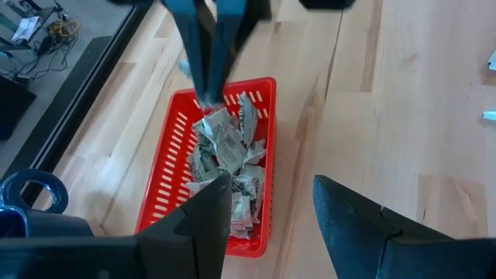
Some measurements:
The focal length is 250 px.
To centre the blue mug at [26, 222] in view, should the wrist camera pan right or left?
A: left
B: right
A: left
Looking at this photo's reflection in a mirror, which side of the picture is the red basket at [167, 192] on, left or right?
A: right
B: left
A: right
